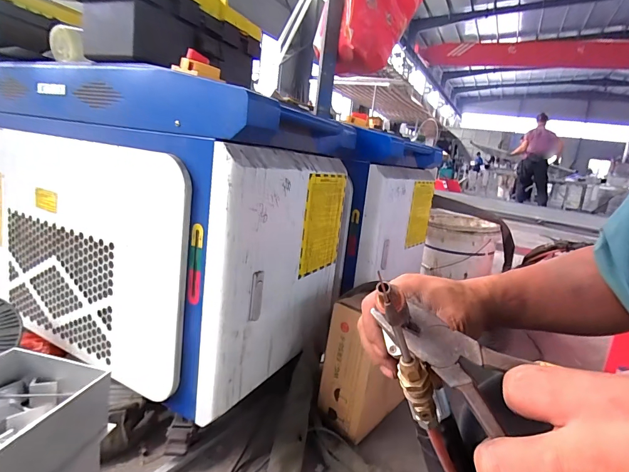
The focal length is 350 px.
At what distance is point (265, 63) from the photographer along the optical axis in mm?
1205

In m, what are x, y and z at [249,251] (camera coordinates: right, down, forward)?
(-0.107, 0.024, 0.606)

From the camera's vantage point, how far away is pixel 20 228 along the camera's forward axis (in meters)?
0.870

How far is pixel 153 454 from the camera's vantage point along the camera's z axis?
68.4 centimetres

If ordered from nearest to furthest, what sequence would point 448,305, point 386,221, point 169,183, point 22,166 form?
point 448,305, point 169,183, point 22,166, point 386,221

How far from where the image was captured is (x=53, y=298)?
826 mm

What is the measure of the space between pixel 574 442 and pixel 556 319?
0.230 metres

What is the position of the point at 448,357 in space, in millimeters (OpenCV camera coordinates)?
(84, 75, 217)

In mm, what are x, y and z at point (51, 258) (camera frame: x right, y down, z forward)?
(-555, 46, 809)

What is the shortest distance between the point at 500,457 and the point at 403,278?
0.163m

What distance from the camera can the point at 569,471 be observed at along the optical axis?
0.152 m

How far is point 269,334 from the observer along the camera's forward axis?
0.724 meters

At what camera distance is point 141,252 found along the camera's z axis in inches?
26.16

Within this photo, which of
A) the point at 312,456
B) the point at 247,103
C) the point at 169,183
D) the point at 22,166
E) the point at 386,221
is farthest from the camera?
the point at 386,221

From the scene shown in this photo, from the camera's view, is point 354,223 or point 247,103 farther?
point 354,223

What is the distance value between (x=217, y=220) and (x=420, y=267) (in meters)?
1.015

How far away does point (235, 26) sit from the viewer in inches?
32.57

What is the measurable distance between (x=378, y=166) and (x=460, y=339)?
31.50 inches

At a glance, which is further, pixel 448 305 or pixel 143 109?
pixel 143 109

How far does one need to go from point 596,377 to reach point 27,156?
1.025 metres

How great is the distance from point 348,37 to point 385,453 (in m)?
0.969

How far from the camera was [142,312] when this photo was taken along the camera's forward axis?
68.4 centimetres
